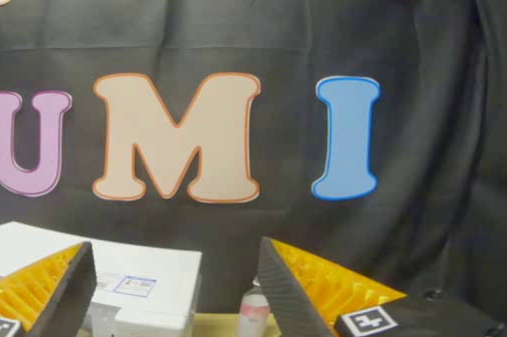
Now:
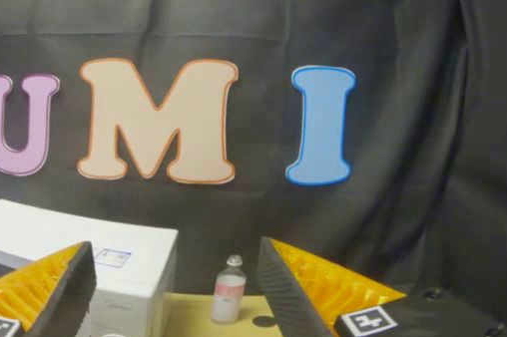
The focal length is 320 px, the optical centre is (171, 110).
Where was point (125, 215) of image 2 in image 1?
[145, 238]
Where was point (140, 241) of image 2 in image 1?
[163, 265]
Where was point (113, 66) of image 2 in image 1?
[128, 81]
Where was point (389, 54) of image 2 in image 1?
[411, 61]
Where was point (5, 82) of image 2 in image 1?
[14, 99]
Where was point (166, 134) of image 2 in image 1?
[186, 151]
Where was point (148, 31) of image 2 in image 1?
[163, 44]
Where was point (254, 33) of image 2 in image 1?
[275, 43]
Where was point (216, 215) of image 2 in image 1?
[240, 235]
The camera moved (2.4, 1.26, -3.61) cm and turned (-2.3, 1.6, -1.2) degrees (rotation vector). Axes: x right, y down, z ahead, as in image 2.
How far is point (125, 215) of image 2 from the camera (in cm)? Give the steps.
In image 1: (145, 238)
Lens distortion: too large to triangulate
Depth ≈ 73.9 cm
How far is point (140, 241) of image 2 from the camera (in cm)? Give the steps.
In image 1: (163, 265)
Lens distortion: too large to triangulate
Depth ≈ 54.2 cm
